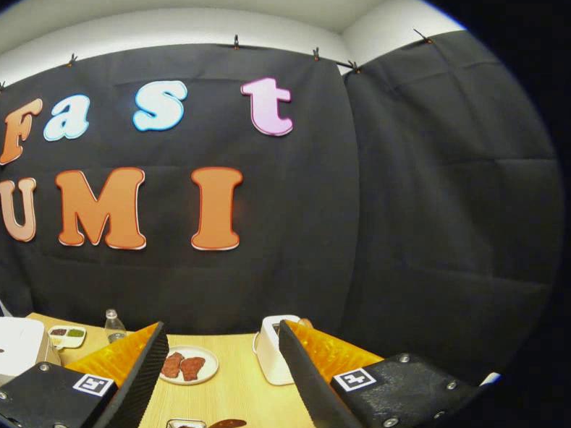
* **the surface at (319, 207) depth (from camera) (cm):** 83.0
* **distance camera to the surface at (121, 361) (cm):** 6.6
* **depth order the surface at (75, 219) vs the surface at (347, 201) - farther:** surface at (347, 201)
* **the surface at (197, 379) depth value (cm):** 41.0
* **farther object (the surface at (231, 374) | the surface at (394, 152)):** surface at (394, 152)
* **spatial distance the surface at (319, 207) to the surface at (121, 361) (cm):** 79.6
